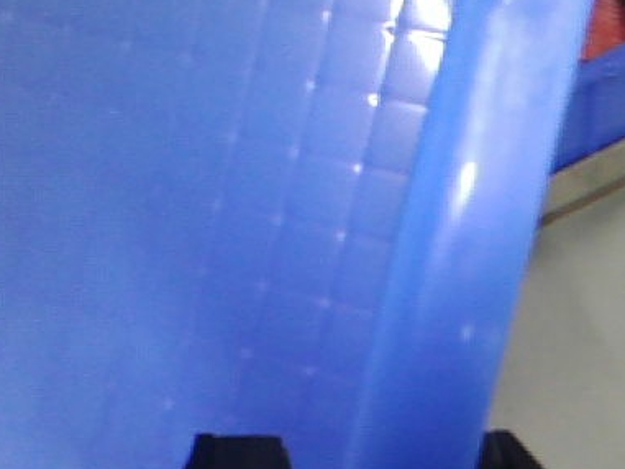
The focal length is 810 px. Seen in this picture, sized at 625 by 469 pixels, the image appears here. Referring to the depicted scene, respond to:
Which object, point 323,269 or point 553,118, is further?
point 323,269

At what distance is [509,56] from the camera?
0.108 meters

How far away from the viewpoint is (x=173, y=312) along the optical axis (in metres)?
0.265

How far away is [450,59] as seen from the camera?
11.0 centimetres

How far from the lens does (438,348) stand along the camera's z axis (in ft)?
0.324

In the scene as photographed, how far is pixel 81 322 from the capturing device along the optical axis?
0.879 ft

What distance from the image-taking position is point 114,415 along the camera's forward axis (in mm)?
262

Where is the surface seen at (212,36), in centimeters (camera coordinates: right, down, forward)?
(-3.2, -6.4, 27.1)

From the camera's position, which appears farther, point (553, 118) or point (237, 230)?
point (237, 230)

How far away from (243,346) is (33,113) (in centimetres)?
10.7

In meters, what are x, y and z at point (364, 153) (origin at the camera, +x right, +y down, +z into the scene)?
(0.017, -0.026, 0.260)

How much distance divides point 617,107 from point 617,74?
6.4cm

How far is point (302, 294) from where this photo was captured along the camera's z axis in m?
0.259

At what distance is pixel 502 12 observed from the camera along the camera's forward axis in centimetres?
10.8

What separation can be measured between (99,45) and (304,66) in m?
0.071

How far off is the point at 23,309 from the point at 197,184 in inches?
2.75

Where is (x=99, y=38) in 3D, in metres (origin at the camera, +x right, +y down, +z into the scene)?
(-0.071, -0.065, 0.280)

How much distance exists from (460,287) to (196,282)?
0.174 metres

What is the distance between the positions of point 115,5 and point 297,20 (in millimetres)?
62

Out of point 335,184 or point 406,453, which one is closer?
point 406,453

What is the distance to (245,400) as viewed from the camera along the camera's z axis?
25.2 centimetres
